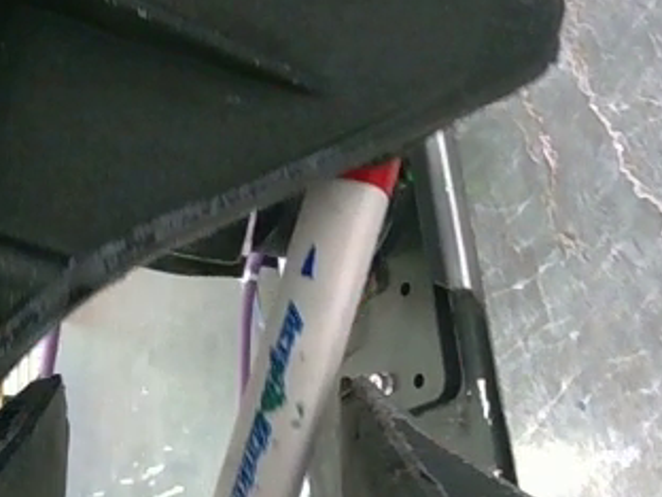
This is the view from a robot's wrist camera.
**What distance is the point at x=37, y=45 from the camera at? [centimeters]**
12 cm

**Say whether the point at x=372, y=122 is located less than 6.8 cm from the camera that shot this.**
no

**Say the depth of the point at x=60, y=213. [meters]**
0.12 m

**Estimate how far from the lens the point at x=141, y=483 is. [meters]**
0.58 m

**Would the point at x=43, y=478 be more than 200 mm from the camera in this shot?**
no

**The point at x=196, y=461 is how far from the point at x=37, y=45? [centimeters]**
43 cm

